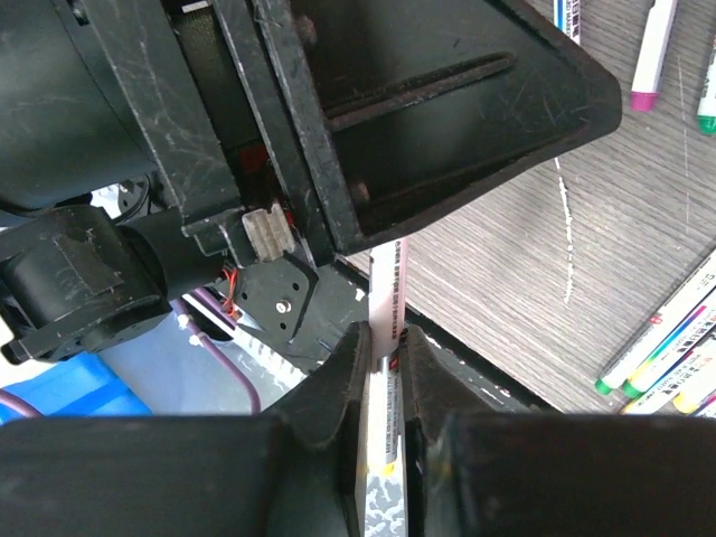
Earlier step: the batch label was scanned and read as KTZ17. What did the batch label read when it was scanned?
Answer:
KTZ17
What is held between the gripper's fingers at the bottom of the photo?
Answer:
A white marker
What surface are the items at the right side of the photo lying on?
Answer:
A grey wood-grain tabletop
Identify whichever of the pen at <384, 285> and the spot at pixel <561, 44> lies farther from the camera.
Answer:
the pen at <384, 285>
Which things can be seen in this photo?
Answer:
Black robot arm and gripper parts, several white markers with coloured ends, a grey wood-grain table, purple cables and a bright blue object.
